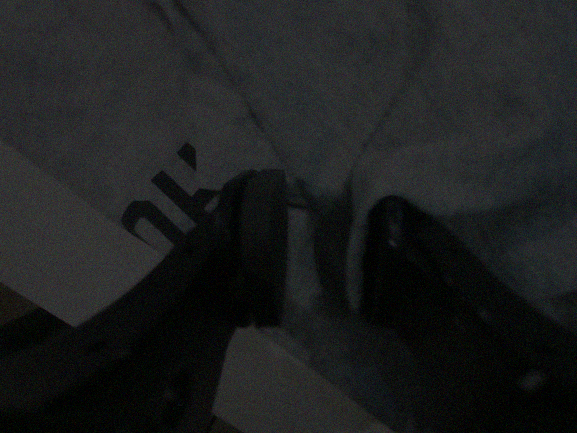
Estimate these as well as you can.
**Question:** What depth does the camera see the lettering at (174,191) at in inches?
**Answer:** Somewhere near 5.1 inches.

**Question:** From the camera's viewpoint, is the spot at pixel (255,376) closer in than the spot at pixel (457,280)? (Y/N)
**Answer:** N.

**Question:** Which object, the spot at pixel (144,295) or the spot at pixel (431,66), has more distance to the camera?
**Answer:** The spot at pixel (431,66) lies farther out.

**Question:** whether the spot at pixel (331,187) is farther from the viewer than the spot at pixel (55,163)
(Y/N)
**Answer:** N.

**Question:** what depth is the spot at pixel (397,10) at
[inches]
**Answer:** Somewhere near 4.3 inches.

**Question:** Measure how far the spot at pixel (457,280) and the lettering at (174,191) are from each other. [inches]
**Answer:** I get 3.8 inches.

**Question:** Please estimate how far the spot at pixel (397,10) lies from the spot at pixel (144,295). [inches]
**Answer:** I get 4.1 inches.

